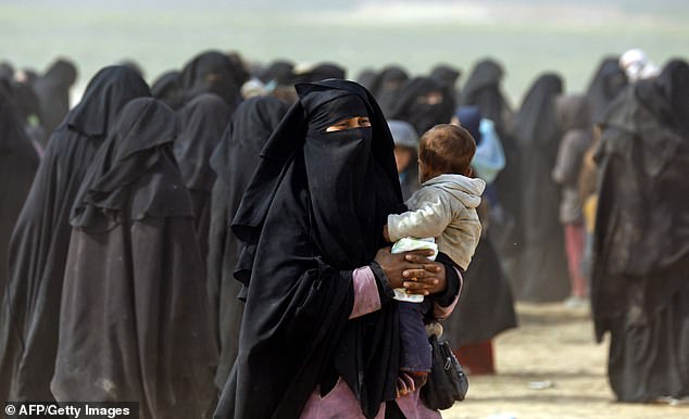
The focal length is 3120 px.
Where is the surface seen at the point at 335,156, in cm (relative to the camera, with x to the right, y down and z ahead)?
(-2, -14, 811)

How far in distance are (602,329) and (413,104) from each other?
6.04 ft

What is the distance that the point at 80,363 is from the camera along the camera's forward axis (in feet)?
38.1

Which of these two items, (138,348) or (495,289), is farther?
(495,289)

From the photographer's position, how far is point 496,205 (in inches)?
749

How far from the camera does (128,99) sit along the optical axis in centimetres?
1291

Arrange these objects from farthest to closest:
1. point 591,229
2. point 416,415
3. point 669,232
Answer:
point 591,229 → point 669,232 → point 416,415

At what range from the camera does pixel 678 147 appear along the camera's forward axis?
1622 centimetres

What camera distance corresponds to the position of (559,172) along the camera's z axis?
24672 mm

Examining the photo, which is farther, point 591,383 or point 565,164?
point 565,164

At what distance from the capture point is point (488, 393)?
678 inches

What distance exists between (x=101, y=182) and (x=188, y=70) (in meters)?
6.23

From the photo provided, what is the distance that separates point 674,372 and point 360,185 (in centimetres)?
854

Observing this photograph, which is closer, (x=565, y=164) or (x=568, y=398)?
(x=568, y=398)

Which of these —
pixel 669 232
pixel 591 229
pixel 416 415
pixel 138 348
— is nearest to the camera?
pixel 416 415

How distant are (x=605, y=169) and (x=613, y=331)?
91cm

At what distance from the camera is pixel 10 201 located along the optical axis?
1485 cm

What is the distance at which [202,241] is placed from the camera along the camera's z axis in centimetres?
1386

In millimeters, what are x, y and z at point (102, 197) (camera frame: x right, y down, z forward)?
(-903, -47, 11672)

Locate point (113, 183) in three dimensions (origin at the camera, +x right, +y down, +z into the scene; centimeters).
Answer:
(-86, -10, 1166)

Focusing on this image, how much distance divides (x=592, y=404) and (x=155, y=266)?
5.44 metres

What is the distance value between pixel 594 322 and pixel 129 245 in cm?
563

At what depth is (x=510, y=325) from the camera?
18.2 meters
